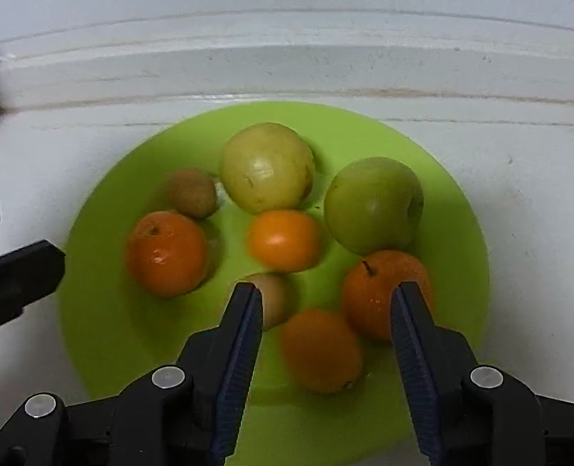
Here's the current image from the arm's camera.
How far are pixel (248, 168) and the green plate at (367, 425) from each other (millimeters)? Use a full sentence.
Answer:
Pixel (248, 168) and the green plate at (367, 425) are 132 mm apart.
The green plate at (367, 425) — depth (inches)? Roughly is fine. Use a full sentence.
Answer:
The depth of the green plate at (367, 425) is 7 in.
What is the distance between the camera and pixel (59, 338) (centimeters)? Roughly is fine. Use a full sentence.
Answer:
Looking through the camera, pixel (59, 338) is about 21 cm away.
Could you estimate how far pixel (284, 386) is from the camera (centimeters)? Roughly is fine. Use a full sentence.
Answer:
Looking through the camera, pixel (284, 386) is about 19 cm away.
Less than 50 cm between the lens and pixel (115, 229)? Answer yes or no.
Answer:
Yes
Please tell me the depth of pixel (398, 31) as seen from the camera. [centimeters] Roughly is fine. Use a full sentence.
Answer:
In this image, the depth of pixel (398, 31) is roughly 28 cm.
